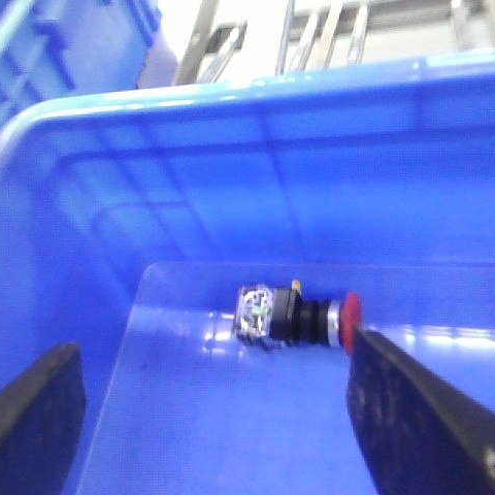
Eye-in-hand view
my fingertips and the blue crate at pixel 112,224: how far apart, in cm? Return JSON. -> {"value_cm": 24.9}
